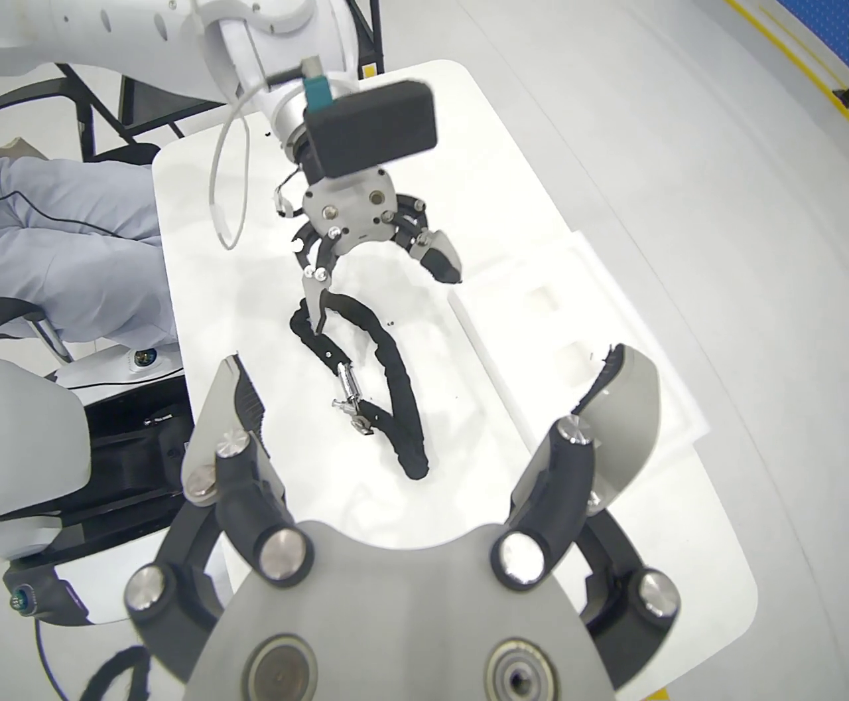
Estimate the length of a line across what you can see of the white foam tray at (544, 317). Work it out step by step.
Real span ≈ 21.2 cm
Edges: (507, 409), (643, 322)
Apparent span = √((643 − 507)² + (409 − 322)²) = 161 px
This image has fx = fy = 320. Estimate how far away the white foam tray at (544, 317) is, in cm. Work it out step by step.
Distance from the camera = focal length × real span ÷ apparent span = 320 × 21.2 ÷ 161 = 42.1 cm
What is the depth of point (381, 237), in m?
0.268
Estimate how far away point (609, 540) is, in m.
0.076
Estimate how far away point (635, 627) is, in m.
0.059
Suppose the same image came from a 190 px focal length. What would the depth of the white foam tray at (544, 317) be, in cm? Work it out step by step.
Distance from the camera = focal length × real span ÷ apparent span = 190 × 21.2 ÷ 161 = 25.0 cm
